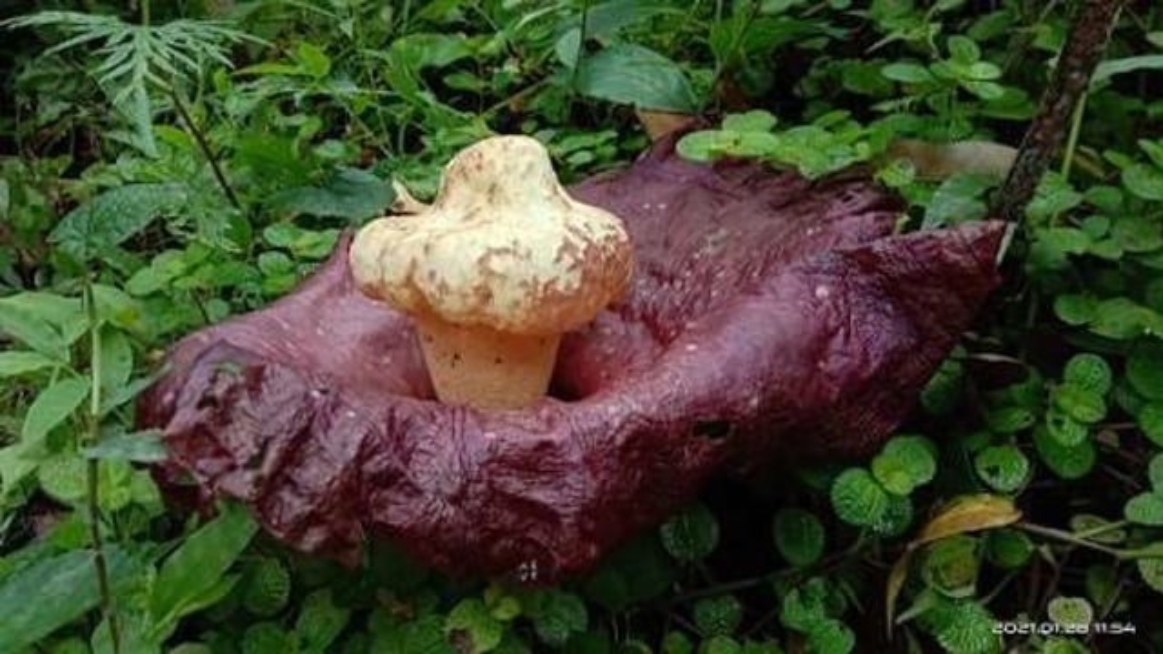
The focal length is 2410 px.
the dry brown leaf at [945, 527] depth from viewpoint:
95 cm
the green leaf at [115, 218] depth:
101 cm
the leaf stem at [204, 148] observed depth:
111 cm
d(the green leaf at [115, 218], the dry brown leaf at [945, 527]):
36 cm
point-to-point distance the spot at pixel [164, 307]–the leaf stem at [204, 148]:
8 cm
